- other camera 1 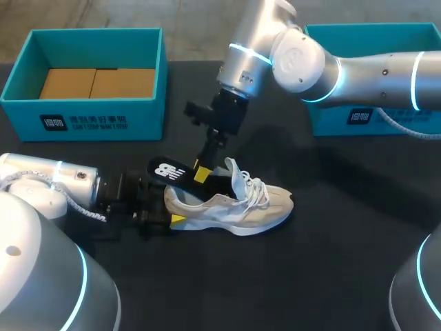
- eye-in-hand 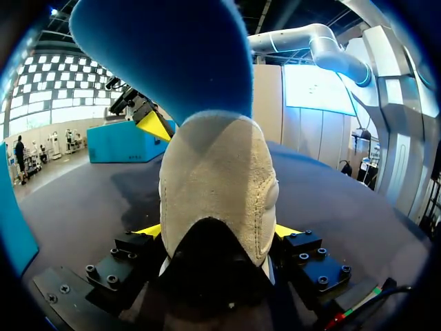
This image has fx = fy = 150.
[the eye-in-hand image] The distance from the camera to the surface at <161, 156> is 51 cm.
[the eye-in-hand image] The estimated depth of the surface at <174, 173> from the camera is 8 cm.
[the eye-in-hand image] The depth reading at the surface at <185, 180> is 8 cm.
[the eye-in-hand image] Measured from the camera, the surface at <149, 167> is 39 cm away.
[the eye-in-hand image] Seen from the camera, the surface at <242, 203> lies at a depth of 7 cm.
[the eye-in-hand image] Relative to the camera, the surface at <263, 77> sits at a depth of 186 cm.
